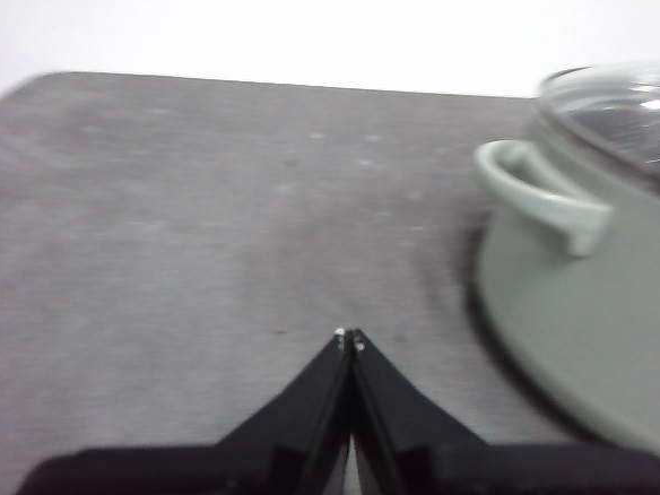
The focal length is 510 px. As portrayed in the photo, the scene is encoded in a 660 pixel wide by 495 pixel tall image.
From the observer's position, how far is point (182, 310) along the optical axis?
1.062ft

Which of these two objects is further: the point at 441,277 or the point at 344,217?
the point at 344,217

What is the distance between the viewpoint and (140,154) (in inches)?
19.99

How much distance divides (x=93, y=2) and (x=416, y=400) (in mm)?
741

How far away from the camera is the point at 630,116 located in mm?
327

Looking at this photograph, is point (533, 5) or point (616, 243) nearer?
point (616, 243)

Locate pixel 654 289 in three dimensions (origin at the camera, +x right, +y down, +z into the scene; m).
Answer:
(0.129, 0.017, 0.200)

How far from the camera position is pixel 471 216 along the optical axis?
44.9 cm

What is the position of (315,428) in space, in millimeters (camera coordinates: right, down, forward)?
(-2, 30, 85)

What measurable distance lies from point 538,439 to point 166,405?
189 mm

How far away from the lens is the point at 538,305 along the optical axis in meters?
0.252

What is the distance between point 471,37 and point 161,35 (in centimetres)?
42.6

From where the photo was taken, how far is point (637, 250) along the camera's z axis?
201mm

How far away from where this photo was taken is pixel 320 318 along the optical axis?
1.069 ft

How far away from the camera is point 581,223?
0.210 metres

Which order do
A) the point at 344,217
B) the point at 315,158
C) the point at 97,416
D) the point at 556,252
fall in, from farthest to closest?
the point at 315,158 > the point at 344,217 > the point at 97,416 > the point at 556,252

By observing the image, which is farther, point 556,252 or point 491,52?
point 491,52

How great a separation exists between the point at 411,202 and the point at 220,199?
169 mm

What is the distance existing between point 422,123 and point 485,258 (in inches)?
14.73

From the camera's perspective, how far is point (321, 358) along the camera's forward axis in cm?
11.2

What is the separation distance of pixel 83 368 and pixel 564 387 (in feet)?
0.812

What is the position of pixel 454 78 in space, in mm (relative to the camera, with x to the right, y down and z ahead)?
(184, -249, 749)

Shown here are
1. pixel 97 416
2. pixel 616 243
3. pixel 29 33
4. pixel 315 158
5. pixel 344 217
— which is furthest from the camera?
pixel 29 33
